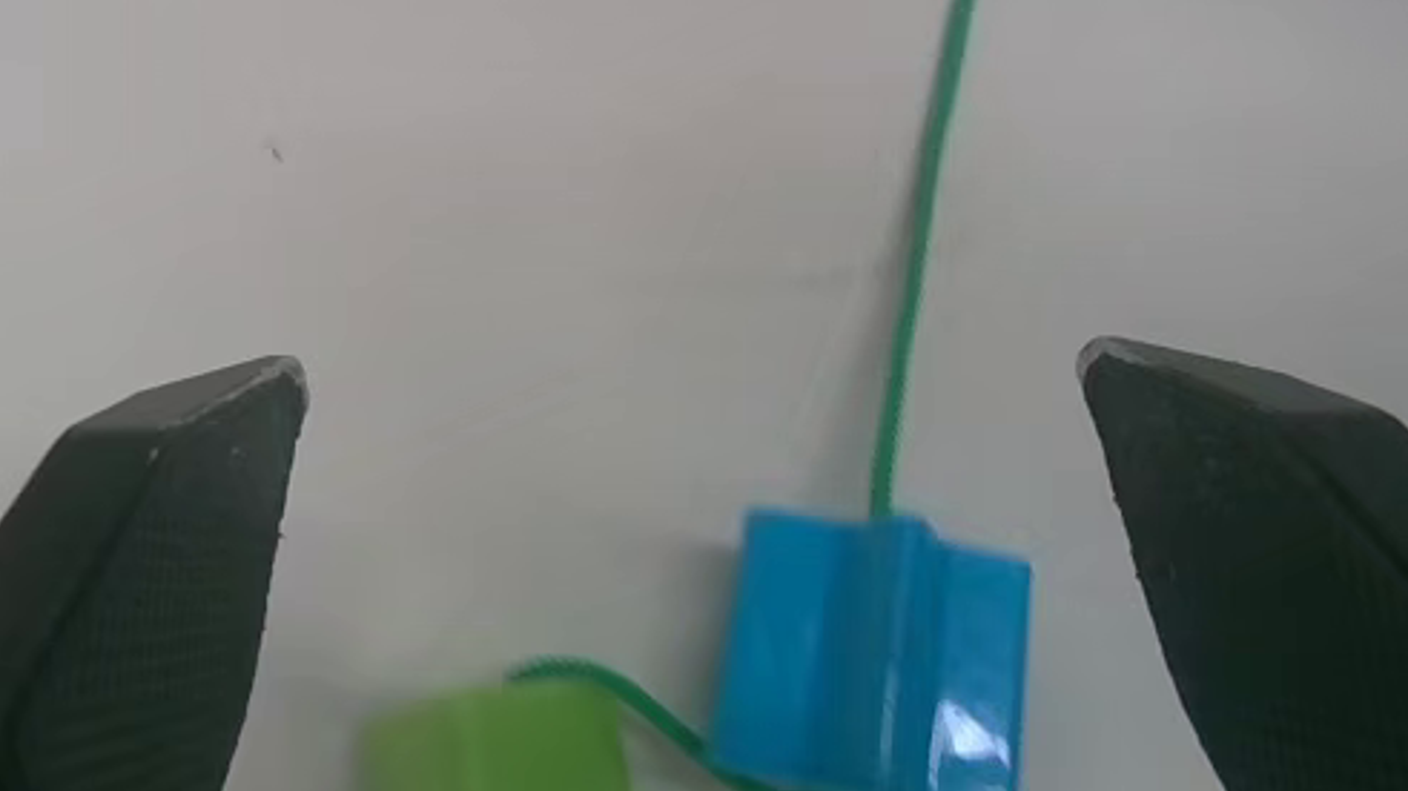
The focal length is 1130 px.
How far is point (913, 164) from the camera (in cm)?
17.2
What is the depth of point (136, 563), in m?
0.07
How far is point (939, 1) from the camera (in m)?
0.19
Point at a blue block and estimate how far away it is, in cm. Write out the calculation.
Location: (818, 694)
Endpoints: (733, 635), (1021, 683)
Apparent span = √((1021 - 733)² + (683 - 635)²) = 292 px
Actual span ≈ 2.9 cm
Depth = focal length · actual span / apparent span = 1130 · 2.9 / 292 = 11.2 cm
